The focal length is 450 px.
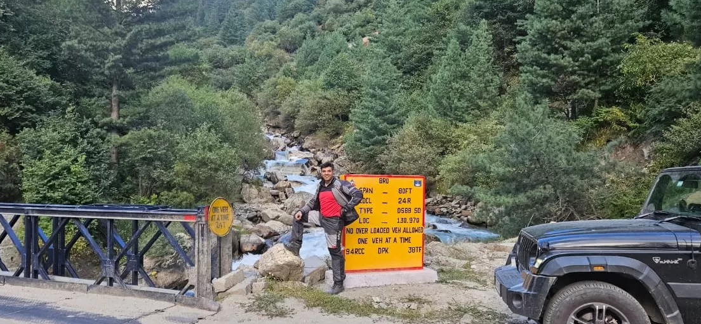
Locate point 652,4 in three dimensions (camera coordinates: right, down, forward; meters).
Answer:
(15.89, -8.31, 24.52)

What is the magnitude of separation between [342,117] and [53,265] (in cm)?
4370

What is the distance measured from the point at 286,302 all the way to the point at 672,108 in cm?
1878

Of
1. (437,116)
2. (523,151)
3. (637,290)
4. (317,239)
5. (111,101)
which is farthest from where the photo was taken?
(437,116)

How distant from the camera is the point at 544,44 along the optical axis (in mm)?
24538

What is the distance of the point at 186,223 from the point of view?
6.27 metres

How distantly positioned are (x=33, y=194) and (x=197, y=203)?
825 centimetres

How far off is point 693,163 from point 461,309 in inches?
572

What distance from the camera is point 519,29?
1318 inches

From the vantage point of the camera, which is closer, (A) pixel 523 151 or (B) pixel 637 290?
(B) pixel 637 290

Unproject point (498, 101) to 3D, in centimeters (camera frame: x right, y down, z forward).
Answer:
(1007, -412, 3112)

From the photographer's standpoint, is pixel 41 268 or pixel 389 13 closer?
pixel 41 268

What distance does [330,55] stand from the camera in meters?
66.2

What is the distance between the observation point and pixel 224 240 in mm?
6615

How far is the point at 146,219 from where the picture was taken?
6.21 m

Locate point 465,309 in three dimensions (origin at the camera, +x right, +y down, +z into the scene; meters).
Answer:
(1.59, 2.04, 6.27)

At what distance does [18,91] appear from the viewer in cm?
2203

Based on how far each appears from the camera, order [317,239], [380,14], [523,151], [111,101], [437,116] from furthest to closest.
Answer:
1. [380,14]
2. [437,116]
3. [111,101]
4. [317,239]
5. [523,151]

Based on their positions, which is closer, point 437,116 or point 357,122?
point 437,116

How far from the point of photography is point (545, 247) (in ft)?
15.0

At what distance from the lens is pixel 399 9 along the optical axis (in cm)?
5541

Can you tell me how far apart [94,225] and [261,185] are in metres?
15.5

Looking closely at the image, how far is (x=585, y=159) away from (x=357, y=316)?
40.8 feet
